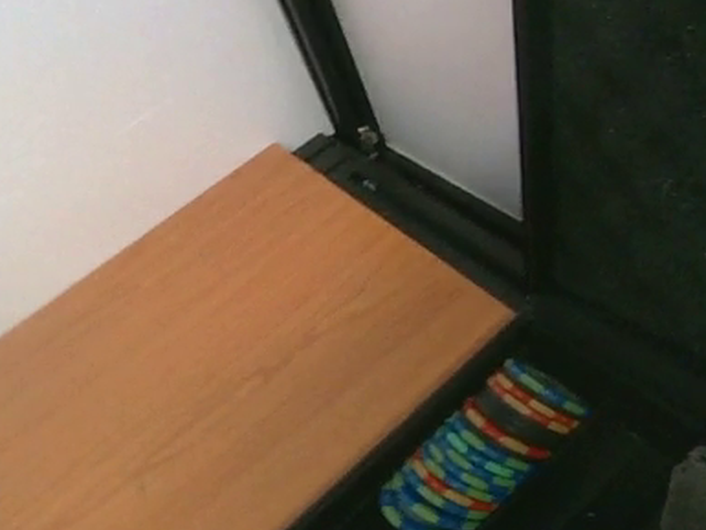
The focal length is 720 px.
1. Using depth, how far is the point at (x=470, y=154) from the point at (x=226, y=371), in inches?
8.4 inches
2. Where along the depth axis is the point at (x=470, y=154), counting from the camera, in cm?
48.4 centimeters
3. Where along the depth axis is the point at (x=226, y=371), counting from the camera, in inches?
16.5 inches
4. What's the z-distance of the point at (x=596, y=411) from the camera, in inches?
11.7 inches
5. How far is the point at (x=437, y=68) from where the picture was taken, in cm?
44.3 centimeters
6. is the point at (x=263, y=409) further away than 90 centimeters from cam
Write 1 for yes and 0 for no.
0
